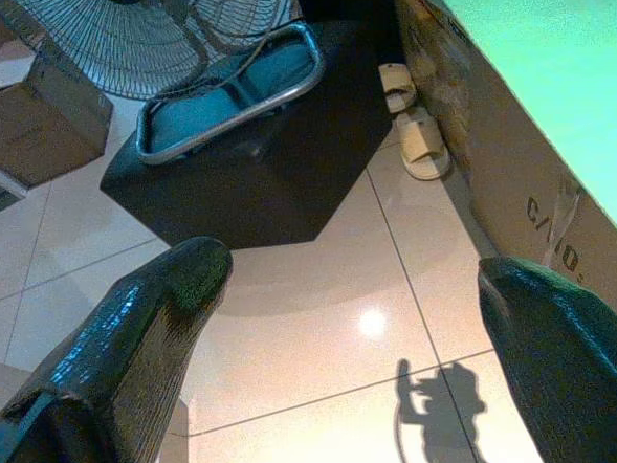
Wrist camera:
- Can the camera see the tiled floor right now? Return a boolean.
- true
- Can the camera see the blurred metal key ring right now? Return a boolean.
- false
